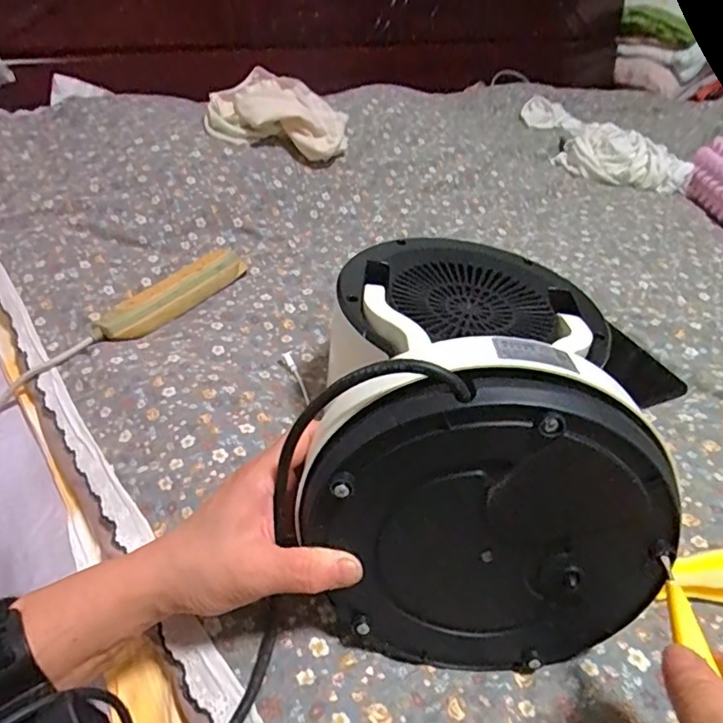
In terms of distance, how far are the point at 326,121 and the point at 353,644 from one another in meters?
0.724

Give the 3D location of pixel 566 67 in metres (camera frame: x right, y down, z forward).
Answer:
(0.637, -0.915, 1.715)

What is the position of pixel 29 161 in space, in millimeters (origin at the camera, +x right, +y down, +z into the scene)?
(-491, -296, 816)

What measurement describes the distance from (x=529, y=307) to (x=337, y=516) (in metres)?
0.245

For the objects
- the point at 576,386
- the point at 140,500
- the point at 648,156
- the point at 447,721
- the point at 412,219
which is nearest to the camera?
the point at 576,386

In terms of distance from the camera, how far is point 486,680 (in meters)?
0.326

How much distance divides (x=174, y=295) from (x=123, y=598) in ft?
1.211

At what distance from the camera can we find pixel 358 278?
0.419m

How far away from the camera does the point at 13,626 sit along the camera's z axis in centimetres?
28.1

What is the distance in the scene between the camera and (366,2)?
3.748 feet

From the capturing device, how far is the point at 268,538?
30.0 cm

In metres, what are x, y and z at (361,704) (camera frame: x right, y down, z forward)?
(0.000, 0.189, 0.305)

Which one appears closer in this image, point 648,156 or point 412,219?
point 412,219

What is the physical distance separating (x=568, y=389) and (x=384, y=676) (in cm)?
20.2

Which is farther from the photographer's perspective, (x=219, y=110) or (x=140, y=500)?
(x=219, y=110)

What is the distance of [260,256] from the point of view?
701 millimetres

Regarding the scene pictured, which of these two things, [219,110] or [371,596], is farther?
[219,110]

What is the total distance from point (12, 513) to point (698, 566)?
21.66 inches

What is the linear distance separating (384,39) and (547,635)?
1286 mm

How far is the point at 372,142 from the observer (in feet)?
2.935

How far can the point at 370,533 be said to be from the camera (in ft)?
0.930

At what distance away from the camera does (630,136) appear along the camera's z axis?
39.83 inches

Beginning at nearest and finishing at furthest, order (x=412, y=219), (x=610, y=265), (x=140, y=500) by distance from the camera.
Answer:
(x=140, y=500) < (x=610, y=265) < (x=412, y=219)
